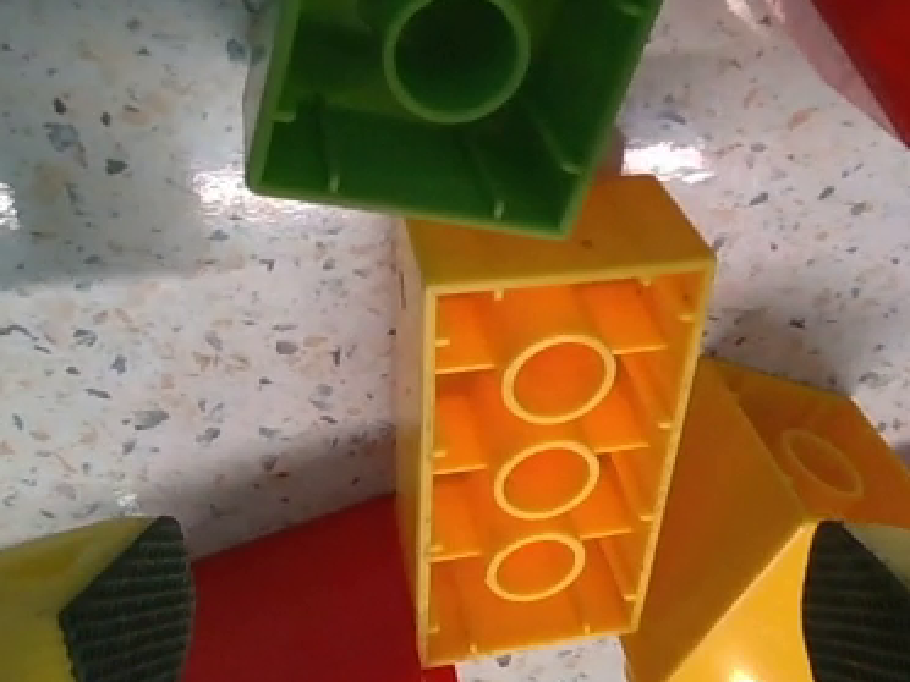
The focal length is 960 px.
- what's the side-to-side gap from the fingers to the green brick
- left 0.3 centimeters
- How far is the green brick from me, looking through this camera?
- about 8.8 centimeters
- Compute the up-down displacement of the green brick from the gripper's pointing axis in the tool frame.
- up 5.1 centimeters
